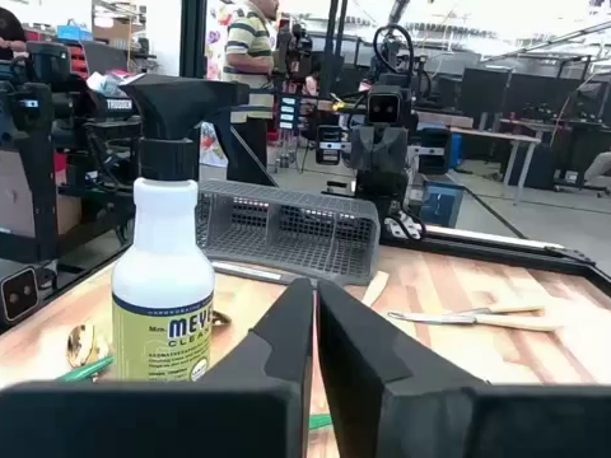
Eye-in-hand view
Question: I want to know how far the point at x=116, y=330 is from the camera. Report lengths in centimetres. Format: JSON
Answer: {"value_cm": 25.7}

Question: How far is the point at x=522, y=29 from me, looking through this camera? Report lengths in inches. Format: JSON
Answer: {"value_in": 173.9}

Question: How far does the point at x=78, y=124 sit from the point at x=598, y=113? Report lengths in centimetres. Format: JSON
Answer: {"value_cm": 535.4}

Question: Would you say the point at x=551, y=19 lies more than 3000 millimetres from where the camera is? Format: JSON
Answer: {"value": true}

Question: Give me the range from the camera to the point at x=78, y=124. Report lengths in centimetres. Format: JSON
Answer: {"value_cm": 78.2}

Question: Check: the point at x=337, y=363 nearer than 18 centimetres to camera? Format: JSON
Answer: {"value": true}

